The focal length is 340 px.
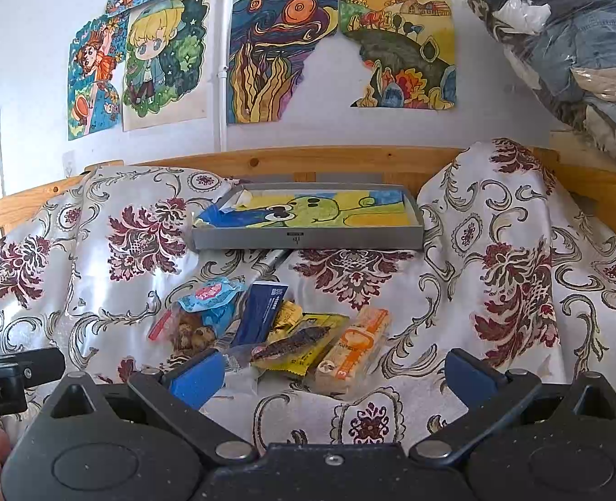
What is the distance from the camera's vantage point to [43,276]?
414mm

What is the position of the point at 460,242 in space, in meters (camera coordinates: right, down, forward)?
(0.217, -0.014, 0.451)

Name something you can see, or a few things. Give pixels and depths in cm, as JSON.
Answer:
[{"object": "light-blue pouch", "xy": [210, 297], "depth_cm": 40.1}, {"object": "navy packet", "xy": [262, 316], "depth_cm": 36.8}, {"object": "shiny white cloth", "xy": [490, 283], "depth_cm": 33.4}, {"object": "orange wafer pack", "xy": [358, 343], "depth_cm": 31.0}, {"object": "grey tray", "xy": [308, 241], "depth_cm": 48.3}, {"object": "yellow wrapper", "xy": [306, 357], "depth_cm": 29.6}]

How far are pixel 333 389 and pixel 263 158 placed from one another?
540 mm

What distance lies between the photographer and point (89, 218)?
1.569ft

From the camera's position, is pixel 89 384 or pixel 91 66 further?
pixel 91 66

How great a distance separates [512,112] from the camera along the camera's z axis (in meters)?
0.641

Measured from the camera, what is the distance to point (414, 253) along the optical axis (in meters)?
0.465

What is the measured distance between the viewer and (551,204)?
386mm

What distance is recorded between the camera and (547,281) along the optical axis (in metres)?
0.256

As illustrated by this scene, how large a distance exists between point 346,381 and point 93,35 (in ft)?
3.638

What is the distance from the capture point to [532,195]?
0.367 m

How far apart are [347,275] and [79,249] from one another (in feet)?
1.300

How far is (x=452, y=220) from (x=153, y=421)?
0.503 metres

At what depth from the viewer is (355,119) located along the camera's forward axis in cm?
71.1

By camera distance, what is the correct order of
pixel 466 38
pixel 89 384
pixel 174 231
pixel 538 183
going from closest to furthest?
1. pixel 89 384
2. pixel 538 183
3. pixel 174 231
4. pixel 466 38

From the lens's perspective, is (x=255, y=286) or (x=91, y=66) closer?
(x=255, y=286)

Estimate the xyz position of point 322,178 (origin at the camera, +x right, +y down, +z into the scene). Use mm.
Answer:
(28, -150, 697)
